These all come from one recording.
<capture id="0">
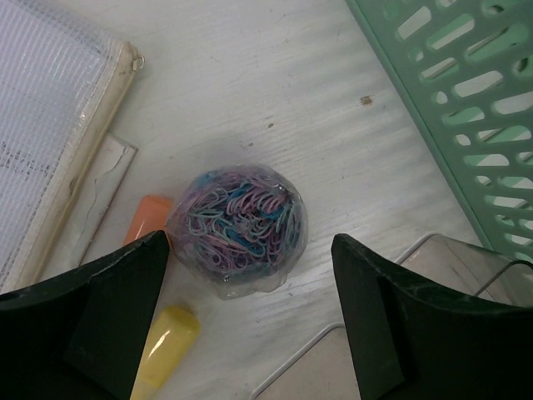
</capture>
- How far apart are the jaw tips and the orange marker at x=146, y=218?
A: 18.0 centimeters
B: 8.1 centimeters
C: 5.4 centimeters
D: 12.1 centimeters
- C: 5.4 centimeters
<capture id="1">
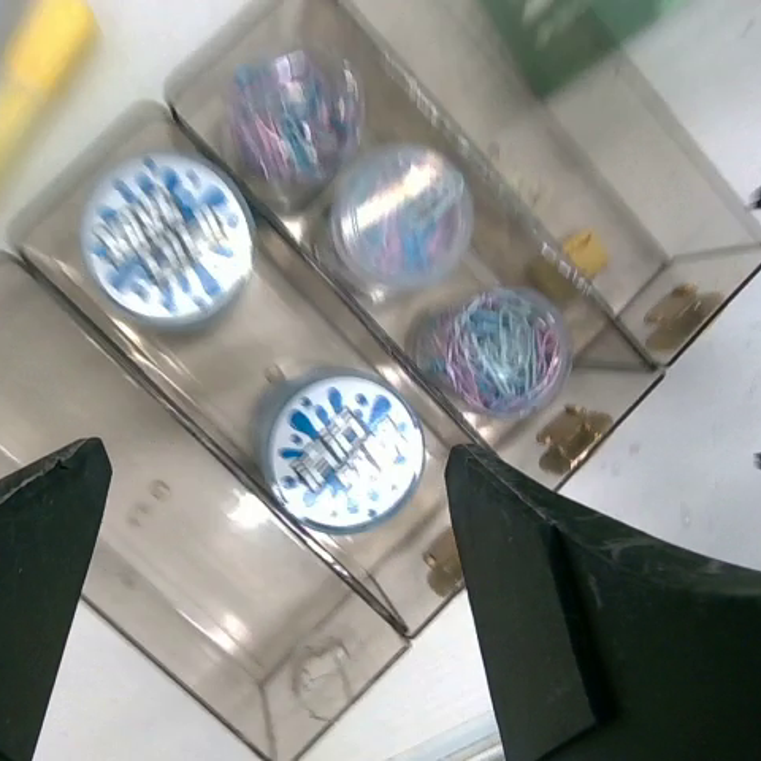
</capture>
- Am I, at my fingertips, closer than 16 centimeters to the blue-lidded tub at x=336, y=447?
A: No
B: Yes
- B: Yes
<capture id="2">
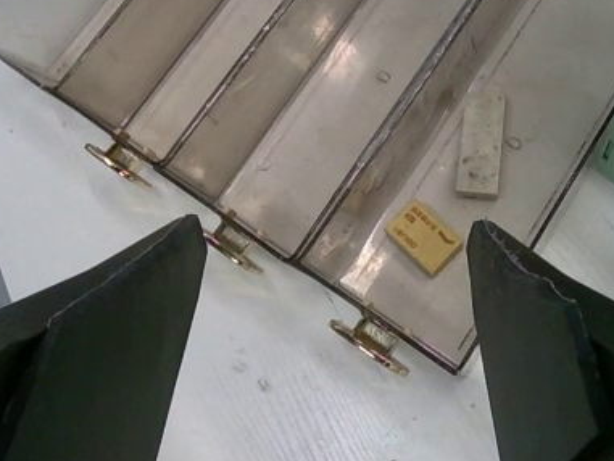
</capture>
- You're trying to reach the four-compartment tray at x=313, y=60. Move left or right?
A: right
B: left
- B: left
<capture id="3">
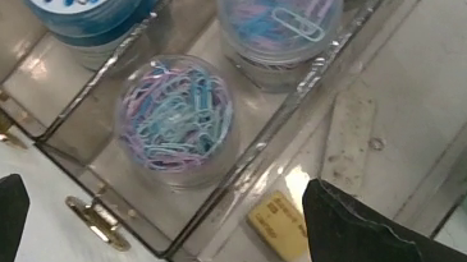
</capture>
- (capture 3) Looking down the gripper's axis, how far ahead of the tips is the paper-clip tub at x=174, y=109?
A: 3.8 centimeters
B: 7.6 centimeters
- B: 7.6 centimeters
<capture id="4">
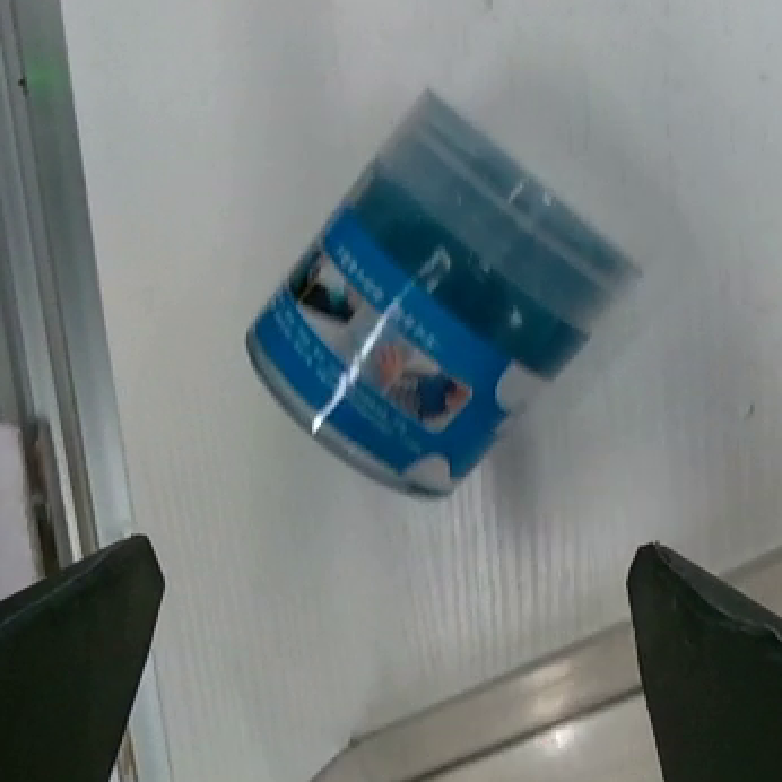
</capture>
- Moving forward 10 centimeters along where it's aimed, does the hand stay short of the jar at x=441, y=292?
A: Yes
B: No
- B: No
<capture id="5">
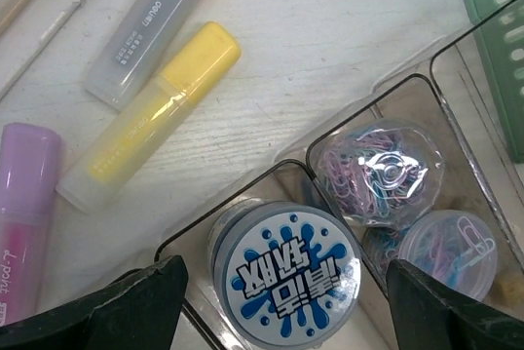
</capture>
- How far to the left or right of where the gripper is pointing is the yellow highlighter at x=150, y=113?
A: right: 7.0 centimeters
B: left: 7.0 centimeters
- B: left: 7.0 centimeters
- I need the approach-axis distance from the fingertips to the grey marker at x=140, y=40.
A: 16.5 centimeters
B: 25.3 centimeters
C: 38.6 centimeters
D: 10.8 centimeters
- D: 10.8 centimeters
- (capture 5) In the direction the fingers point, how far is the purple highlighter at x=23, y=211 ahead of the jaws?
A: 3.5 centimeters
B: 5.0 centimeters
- A: 3.5 centimeters
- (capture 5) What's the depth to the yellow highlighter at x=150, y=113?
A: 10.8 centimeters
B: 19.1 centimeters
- B: 19.1 centimeters
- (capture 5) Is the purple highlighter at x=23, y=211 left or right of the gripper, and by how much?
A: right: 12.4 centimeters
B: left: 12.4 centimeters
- B: left: 12.4 centimeters
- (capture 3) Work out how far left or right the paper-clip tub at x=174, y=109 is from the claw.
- Right: 0.1 centimeters.
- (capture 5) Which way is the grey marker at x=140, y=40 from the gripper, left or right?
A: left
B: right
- A: left
